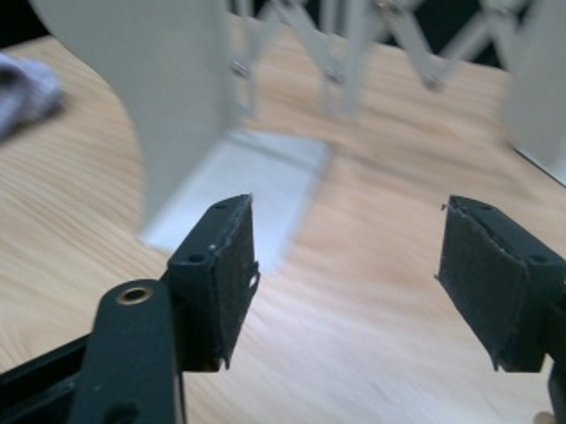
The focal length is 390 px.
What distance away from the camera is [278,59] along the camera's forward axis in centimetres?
43.9

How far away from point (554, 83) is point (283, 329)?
241 mm

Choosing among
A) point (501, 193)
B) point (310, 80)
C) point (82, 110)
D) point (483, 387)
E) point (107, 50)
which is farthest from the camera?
point (310, 80)

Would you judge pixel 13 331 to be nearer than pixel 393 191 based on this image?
Yes

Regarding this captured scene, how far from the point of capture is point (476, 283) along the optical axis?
0.269ft

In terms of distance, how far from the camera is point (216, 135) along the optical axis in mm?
303

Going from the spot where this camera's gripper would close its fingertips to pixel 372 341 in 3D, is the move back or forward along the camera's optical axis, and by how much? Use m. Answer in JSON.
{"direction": "forward", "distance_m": 0.069}

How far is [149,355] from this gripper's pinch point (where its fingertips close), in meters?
0.07

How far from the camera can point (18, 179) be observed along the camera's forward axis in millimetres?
286

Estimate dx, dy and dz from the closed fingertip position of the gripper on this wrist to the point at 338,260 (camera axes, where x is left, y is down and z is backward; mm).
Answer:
(-13, 21, -107)

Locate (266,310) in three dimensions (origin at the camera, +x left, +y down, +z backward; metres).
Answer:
(0.008, 0.050, -0.196)

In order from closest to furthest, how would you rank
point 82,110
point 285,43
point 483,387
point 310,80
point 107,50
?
point 483,387 → point 107,50 → point 82,110 → point 310,80 → point 285,43

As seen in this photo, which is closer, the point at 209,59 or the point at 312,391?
the point at 312,391

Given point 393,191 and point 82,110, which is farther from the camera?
point 82,110

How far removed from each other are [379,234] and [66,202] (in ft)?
0.67

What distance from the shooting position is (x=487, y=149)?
29.6 cm

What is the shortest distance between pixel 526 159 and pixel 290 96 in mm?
213

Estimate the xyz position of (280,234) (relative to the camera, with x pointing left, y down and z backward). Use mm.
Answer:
(1, 13, -236)

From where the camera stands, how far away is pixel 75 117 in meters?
0.35

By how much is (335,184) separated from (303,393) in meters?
0.15

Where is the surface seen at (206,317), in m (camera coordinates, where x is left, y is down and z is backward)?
(0.014, 0.020, -0.074)

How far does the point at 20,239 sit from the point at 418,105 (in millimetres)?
326

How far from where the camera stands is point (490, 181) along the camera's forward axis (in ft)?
0.87

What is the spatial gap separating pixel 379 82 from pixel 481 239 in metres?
0.35

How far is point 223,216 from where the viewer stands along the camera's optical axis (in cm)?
9.2

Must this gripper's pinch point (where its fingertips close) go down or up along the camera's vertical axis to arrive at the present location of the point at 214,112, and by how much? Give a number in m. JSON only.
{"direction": "up", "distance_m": 0.081}

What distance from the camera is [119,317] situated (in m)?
0.07
